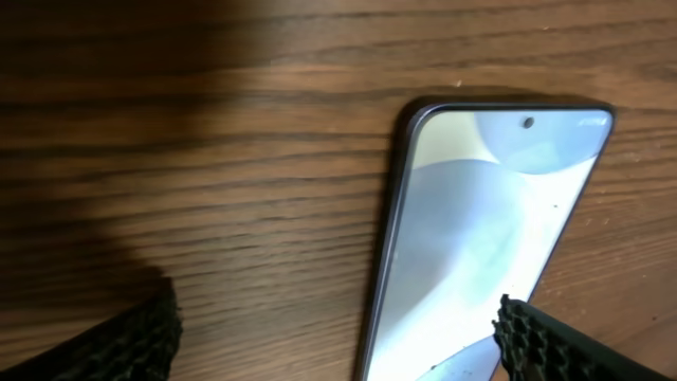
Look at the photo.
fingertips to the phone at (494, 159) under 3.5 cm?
No
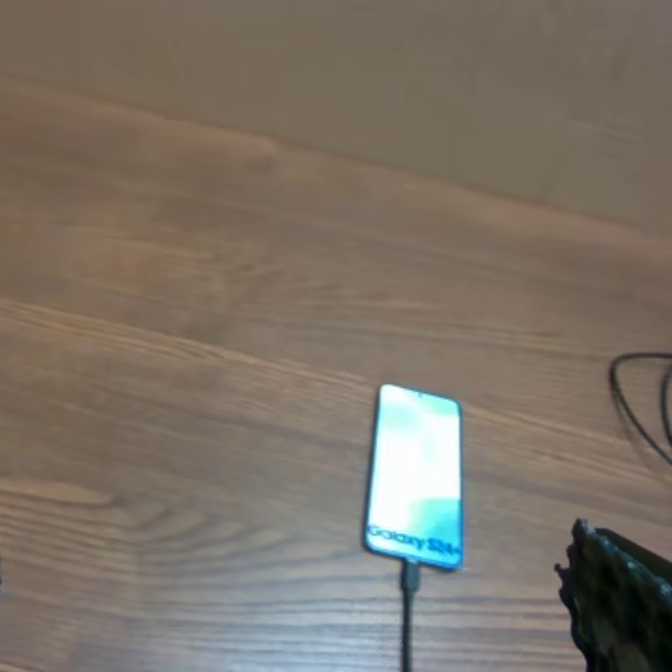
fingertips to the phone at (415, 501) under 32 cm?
No
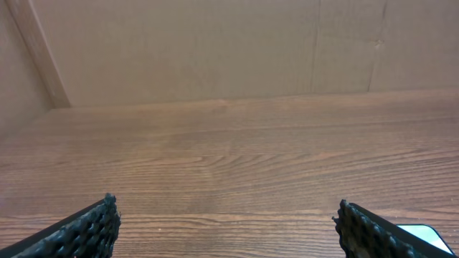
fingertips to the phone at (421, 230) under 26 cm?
Yes
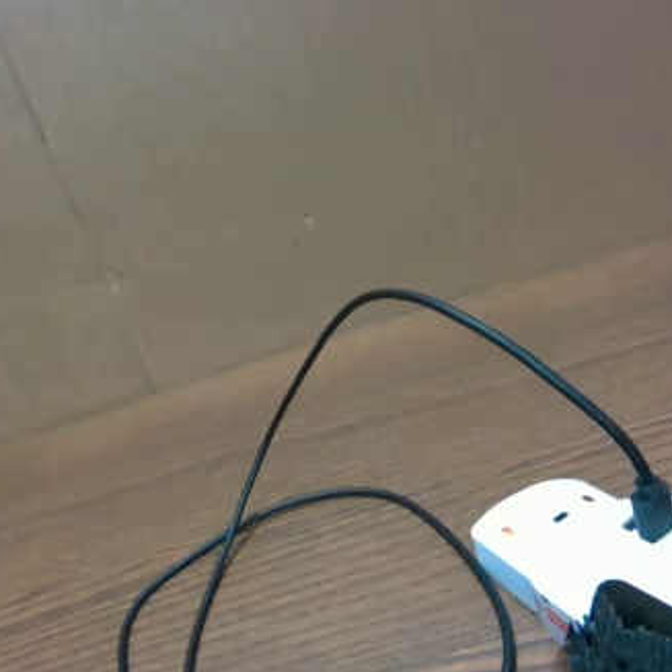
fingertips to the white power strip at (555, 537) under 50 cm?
Yes
